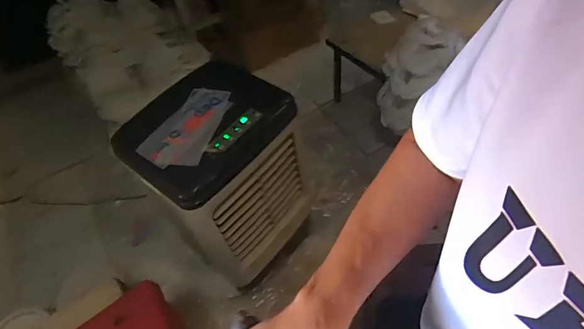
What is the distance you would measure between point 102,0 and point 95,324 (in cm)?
181.7

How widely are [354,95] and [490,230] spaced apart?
5.250ft

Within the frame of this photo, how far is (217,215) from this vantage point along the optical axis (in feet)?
2.999

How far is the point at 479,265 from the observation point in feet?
0.991

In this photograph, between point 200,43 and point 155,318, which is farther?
point 200,43

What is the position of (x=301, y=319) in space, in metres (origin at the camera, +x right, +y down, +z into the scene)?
(0.008, 0.135, 0.330)

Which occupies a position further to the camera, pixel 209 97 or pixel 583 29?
pixel 209 97

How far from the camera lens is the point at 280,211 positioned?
1.183 metres

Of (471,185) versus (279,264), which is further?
(279,264)

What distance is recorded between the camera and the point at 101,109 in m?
1.803

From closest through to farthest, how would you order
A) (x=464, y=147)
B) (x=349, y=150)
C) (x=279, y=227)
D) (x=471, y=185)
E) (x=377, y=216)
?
1. (x=471, y=185)
2. (x=464, y=147)
3. (x=377, y=216)
4. (x=279, y=227)
5. (x=349, y=150)

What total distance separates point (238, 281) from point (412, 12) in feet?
4.691

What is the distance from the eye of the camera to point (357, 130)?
1.745m

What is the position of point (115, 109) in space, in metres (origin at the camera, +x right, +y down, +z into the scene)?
(-0.868, -0.269, 1.861)

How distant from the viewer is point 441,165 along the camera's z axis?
0.388 meters

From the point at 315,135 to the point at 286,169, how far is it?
0.632 meters

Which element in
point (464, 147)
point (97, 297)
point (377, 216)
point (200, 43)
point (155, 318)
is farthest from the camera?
point (200, 43)

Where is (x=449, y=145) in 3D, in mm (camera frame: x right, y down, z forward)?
(152, -18, 364)

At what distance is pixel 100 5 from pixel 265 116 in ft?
5.254

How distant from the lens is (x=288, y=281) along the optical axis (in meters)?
1.309

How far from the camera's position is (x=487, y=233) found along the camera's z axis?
28.9cm

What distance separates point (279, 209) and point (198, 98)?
1.414 ft

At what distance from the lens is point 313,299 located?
0.339m
